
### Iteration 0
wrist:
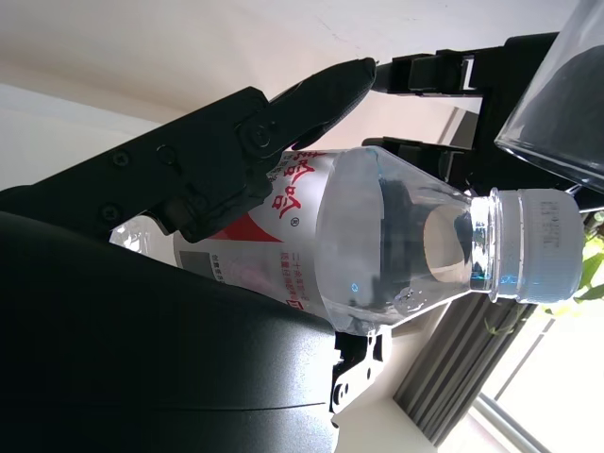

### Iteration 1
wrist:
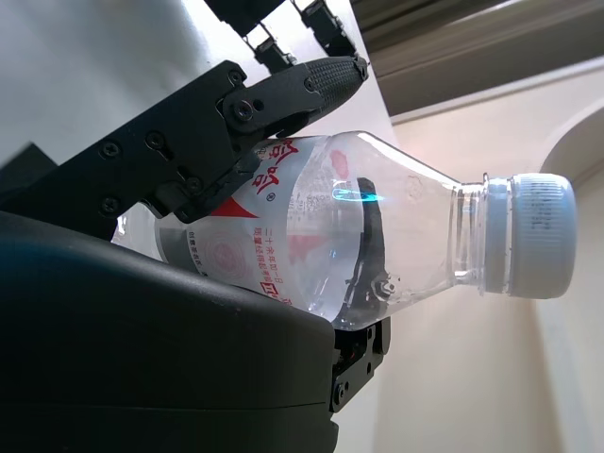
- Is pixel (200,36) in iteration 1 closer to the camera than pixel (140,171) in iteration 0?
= no
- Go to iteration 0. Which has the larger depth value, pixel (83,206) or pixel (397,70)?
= pixel (397,70)
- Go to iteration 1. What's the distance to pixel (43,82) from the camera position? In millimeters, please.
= 213
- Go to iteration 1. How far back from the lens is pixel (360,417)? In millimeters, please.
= 621
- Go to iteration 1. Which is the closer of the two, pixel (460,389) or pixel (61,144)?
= pixel (61,144)
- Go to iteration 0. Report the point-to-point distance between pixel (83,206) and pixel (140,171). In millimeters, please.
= 13
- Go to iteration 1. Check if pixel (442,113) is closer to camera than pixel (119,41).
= no
